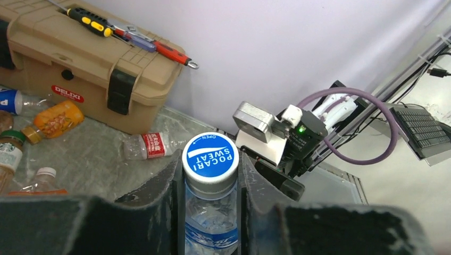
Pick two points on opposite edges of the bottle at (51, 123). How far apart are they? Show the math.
Physical size ≈ 6.4 cm
Edge pixels: (45, 110), (58, 136)
Size in pixels = √((58 - 45)² + (136 - 110)²) = 29 px
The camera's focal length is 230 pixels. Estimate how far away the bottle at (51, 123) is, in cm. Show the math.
Depth = focal length · physical size / size in pixels = 230 · 6.4 / 29 = 50.8 cm
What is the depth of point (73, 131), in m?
0.573
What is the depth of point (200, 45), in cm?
68.3
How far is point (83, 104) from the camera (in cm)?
58.2
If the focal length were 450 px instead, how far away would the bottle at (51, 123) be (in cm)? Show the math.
Depth = focal length · physical size / size in pixels = 450 · 6.4 / 29 = 99.3 cm
